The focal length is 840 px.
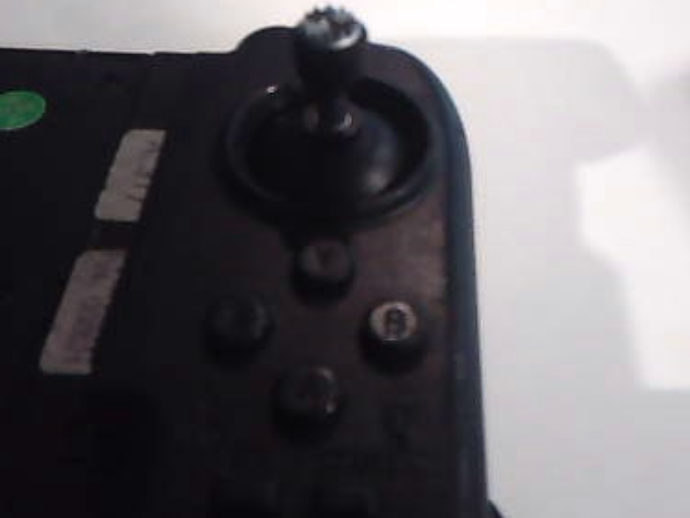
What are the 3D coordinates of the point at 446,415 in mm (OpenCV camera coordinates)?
(11, 17, 94)

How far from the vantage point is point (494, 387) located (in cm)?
14.4

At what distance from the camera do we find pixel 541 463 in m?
0.137

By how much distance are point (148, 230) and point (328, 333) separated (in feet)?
0.103

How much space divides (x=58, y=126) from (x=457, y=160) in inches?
2.58

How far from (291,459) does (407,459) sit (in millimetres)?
12

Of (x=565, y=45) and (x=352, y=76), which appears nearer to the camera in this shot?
(x=352, y=76)

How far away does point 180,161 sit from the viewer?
0.398 feet

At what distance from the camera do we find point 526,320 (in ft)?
0.493

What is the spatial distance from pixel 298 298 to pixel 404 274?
0.044 feet

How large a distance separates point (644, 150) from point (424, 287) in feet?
0.288

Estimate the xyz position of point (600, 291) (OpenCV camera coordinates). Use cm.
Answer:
(4.7, 0.6, 15.3)

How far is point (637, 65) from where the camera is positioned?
182 mm

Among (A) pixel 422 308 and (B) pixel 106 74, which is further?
(B) pixel 106 74

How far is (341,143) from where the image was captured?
0.376ft

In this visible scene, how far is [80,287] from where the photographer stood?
0.119 meters

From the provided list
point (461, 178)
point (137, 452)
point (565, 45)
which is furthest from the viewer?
point (565, 45)

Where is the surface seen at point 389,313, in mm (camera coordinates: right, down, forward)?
(5, 6, 100)

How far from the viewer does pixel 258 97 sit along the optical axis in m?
0.123

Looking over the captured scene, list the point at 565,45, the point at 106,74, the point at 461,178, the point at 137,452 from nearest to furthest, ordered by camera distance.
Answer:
1. the point at 137,452
2. the point at 461,178
3. the point at 106,74
4. the point at 565,45

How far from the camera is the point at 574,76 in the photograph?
0.181 metres

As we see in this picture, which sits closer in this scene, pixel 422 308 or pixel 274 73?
pixel 422 308

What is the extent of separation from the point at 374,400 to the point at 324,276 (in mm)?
17
